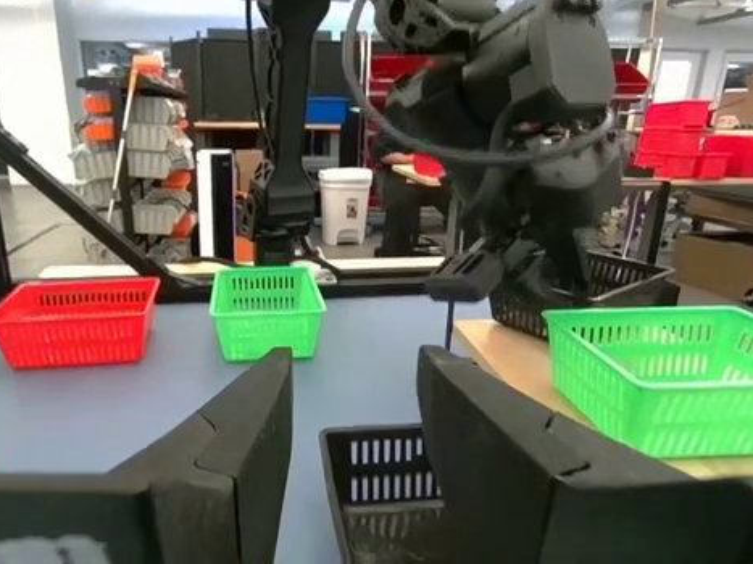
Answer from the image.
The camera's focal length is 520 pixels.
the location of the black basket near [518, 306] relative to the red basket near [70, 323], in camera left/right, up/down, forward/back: 15.6 in to the right, 0.6 in up and 1.1 in back
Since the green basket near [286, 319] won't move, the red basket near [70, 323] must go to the right in the image to meet it.
